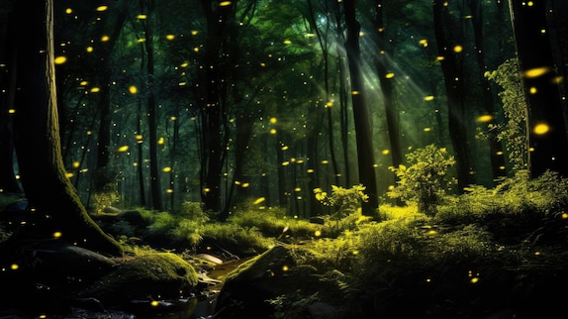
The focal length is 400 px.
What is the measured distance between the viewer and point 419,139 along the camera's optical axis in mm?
40101

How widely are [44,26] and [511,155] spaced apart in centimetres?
1209

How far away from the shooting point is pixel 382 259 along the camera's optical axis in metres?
5.56

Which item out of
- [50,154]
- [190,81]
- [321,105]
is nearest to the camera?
[50,154]

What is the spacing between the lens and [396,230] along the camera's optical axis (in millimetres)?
5852

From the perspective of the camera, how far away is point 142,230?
13.9 metres

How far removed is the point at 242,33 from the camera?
2141 centimetres

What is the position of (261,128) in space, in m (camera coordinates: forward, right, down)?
(27.64, -1.54, -2.16)

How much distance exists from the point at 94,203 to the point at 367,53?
20.8m

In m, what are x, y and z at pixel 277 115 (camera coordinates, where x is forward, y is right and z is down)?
(26.12, -0.42, -2.89)

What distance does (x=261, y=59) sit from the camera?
857 inches

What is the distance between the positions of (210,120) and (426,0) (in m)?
16.2

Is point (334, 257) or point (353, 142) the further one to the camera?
point (353, 142)

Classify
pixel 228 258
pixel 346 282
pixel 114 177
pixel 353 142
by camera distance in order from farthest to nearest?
pixel 353 142 → pixel 114 177 → pixel 228 258 → pixel 346 282

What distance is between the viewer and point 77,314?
19.8 ft

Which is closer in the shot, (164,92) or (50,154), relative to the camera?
(50,154)

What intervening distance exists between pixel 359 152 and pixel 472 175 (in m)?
9.65

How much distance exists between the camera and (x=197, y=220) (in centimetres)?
1569

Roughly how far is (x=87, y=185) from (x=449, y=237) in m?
41.6

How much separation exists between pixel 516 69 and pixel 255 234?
411 inches

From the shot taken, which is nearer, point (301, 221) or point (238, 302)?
point (238, 302)

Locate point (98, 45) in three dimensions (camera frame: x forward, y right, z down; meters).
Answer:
(19.71, -9.15, -5.64)

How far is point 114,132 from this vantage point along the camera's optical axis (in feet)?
132
